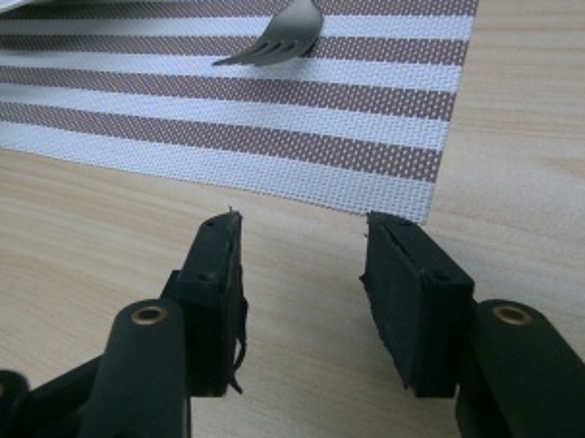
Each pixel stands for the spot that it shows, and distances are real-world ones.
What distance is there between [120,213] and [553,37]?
16.2 cm

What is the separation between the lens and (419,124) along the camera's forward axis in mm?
140

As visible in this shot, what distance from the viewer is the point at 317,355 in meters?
0.119

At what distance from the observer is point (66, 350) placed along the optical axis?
13.9cm

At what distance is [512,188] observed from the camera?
12.5 centimetres

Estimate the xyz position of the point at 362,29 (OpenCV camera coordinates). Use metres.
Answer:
(0.027, -0.073, 0.163)

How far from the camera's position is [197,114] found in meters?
0.167

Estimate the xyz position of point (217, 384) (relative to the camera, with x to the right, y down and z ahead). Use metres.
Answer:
(-0.014, 0.030, 0.076)

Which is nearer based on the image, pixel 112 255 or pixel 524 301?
pixel 524 301

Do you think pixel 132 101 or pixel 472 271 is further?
pixel 132 101

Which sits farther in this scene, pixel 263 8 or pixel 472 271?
pixel 263 8

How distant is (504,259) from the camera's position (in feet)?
0.386

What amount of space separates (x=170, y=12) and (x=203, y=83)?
5.5cm

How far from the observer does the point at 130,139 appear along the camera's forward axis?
0.171m

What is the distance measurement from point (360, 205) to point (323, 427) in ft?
0.213

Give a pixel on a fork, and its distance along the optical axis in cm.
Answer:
[284,35], 16.8 cm

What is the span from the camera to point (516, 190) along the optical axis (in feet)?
0.408

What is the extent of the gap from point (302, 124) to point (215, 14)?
0.080 metres
